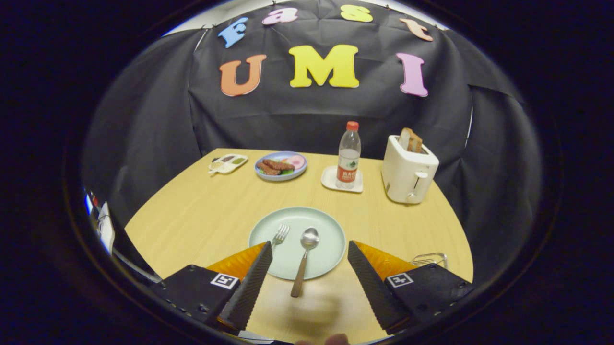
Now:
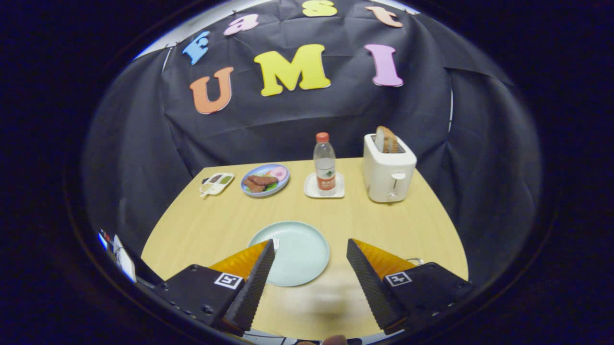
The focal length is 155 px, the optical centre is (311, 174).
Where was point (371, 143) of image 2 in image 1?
[395, 142]
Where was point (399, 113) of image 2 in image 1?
[421, 123]
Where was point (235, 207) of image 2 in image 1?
[244, 189]
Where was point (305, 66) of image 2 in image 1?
[337, 64]
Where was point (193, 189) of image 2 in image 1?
[201, 166]
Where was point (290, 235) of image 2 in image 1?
[302, 221]
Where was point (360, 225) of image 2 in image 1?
[375, 222]
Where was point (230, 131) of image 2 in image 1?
[252, 115]
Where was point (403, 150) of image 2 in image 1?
[425, 152]
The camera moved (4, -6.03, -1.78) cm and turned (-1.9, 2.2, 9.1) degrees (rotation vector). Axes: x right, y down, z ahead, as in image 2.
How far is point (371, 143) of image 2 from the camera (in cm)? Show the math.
Match in image 1: (395, 142)
Lens distortion: too large to triangulate
Depth ≈ 45.3 cm
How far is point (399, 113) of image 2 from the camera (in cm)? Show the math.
Match in image 1: (421, 123)
Lens distortion: too large to triangulate
Depth ≈ 63.9 cm
